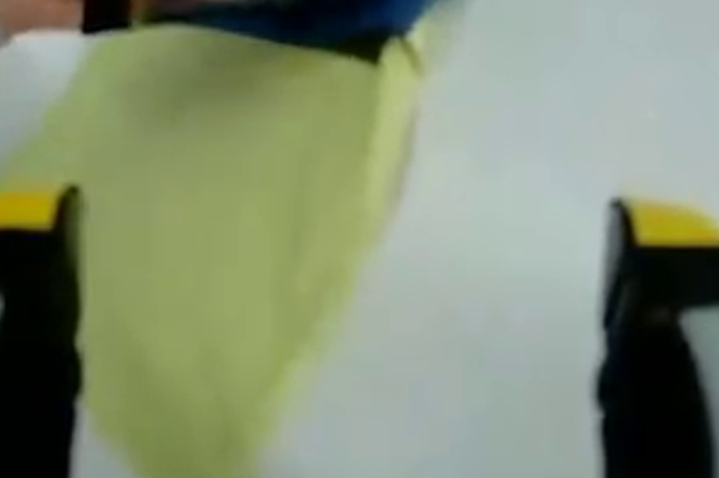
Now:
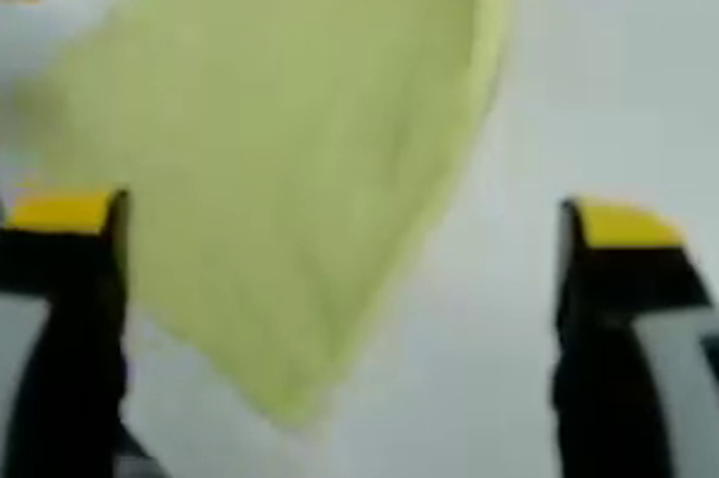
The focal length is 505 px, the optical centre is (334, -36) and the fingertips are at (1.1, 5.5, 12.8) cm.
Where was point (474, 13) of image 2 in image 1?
[378, 95]
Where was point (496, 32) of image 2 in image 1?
[400, 116]
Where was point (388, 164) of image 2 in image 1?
[295, 257]
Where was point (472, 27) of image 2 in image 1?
[374, 110]
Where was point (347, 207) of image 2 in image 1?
[259, 301]
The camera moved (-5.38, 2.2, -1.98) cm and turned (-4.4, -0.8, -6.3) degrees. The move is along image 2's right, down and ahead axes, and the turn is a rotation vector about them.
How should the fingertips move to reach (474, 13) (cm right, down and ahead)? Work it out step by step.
In image 1: (378, 95)
Lens distortion: small
Without the rotation = (378, 95) rotated by (4.4, 0.8, 6.3) degrees = (372, 59)
Parallax in x = 372 - 474 = -102 px
Pixels from centre = 372 - 334 = 38 px
Depth = (focal length × move right - pixels from centre × move ahead) / parallax = (505 × (-5.38) - 38 × (-1.98)) / (-102) = (-2716.9 - (-75.24)) / (-102) = -2641.66 / (-102) = 25.9 cm
Right of the camera ≈ 7.4 cm
Down from the camera ≈ 2.6 cm
Offset = (right, down, depth) - fingertips = (7.4, 2.6, 25.9) - (1.1, 5.5, 12.8) = (6.3, -2.9, 13.1) cm
Between the fingers? no
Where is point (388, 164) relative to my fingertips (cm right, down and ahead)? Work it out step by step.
In image 1: (295, 257)
Lens distortion: too large to triangulate
Estimated depth ≈ 20.8 cm
Right of the camera ≈ 2.3 cm
Down from the camera ≈ 8.7 cm
Offset = (right, down, depth) - fingertips = (2.3, 8.7, 20.8) - (1.1, 5.5, 12.8) = (1.2, 3.2, 8.0) cm
Between the fingers? no
